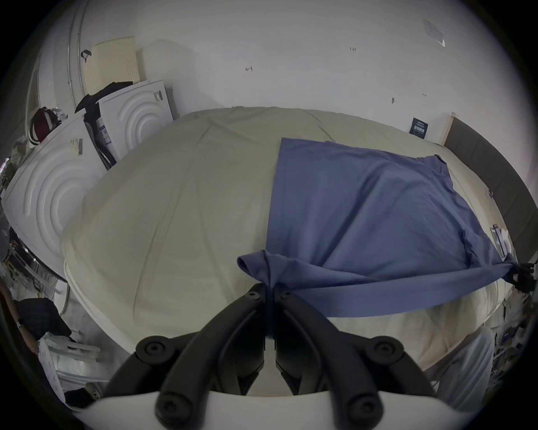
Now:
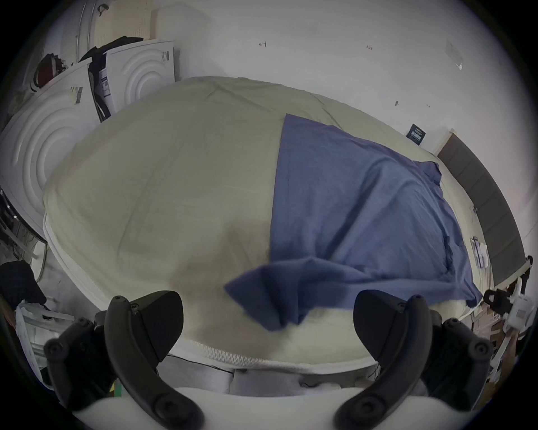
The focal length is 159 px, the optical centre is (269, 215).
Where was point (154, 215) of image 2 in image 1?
[162, 273]
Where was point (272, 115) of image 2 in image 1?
[266, 146]
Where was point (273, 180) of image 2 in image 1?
[269, 225]
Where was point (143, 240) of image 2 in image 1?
[155, 297]
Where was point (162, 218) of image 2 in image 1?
[169, 276]
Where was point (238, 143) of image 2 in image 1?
[233, 187]
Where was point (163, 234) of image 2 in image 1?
[172, 291]
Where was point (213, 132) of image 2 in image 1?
[209, 178]
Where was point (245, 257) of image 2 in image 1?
hidden
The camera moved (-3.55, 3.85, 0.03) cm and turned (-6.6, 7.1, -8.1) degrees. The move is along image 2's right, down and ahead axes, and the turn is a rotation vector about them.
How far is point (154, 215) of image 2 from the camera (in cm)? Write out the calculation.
In image 1: (162, 273)
Lens distortion: too large to triangulate
Depth: about 17.3 cm
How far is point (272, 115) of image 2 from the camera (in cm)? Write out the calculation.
In image 1: (266, 146)
Lens distortion: too large to triangulate
Depth: about 37.8 cm
